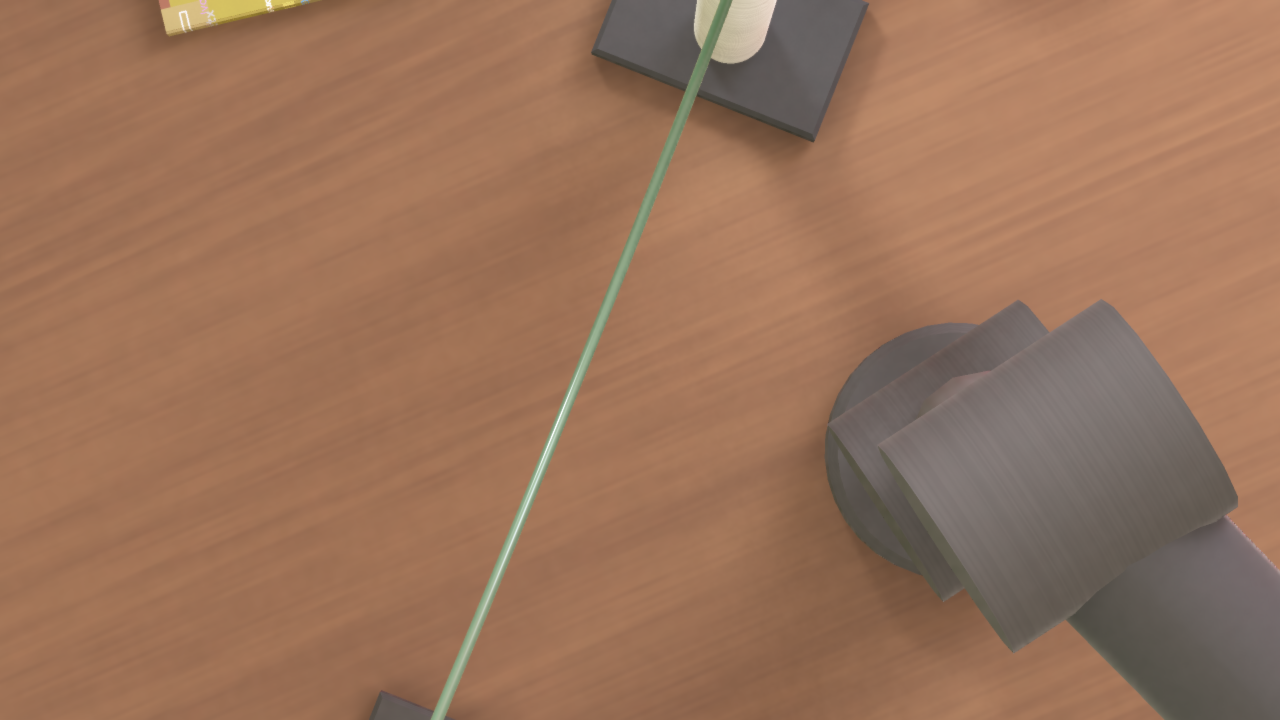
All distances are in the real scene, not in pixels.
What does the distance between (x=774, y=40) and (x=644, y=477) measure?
0.18 m

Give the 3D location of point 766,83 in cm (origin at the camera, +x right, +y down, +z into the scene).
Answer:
(5.1, -11.1, 178.0)

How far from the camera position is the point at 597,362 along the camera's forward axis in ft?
5.88

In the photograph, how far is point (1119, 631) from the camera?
1.39m

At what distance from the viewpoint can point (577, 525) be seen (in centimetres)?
179.1

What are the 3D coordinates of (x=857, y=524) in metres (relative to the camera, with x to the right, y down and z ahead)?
(0.087, 0.065, 1.758)

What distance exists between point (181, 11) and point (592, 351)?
1.103 ft

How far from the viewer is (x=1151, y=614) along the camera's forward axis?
1385 millimetres

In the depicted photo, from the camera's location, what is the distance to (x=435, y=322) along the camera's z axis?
1792 mm

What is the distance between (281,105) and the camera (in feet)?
5.89

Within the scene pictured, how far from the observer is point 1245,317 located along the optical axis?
5.882ft

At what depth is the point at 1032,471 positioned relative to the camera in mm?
1357

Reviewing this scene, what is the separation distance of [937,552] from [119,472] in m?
0.37

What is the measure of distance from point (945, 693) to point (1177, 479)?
0.44 metres

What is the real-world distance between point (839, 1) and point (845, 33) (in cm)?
1.3

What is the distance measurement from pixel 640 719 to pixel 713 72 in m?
0.26

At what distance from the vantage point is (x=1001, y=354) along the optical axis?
5.272ft

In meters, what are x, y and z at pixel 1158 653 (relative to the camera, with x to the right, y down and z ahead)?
(0.163, 0.093, 1.392)
